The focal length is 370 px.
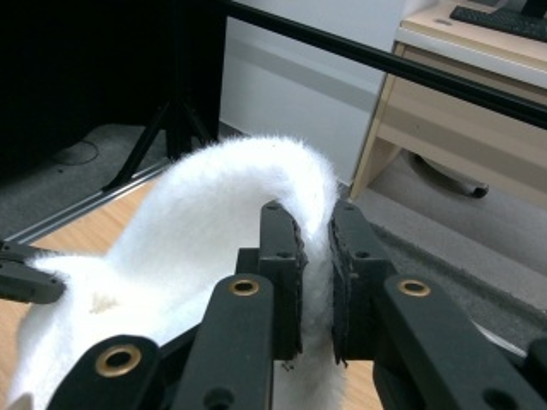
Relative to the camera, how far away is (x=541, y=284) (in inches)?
53.60

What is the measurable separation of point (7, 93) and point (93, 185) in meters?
0.442

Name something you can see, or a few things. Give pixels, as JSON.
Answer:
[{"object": "beanie", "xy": [195, 231]}]

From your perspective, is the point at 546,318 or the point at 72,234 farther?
the point at 546,318

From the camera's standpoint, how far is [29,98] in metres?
1.319

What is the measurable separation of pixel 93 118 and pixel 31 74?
32.1cm

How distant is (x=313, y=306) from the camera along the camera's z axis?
92 mm

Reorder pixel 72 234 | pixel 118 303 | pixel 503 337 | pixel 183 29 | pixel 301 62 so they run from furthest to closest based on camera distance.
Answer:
pixel 301 62
pixel 183 29
pixel 503 337
pixel 72 234
pixel 118 303

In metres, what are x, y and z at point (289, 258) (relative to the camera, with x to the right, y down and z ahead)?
(0.004, 0.012, 0.080)

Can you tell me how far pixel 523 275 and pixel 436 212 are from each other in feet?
1.313

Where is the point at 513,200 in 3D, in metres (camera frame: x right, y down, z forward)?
(1.142, -0.020, 1.745)

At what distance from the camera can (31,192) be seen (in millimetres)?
1467

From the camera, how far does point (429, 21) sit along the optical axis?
3.817ft

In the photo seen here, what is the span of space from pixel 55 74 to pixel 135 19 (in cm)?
38.3

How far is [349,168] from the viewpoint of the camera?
153.5 centimetres

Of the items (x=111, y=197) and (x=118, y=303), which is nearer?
(x=118, y=303)

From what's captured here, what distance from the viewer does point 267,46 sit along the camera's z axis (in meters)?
1.483

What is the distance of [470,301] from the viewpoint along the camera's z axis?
1271 mm
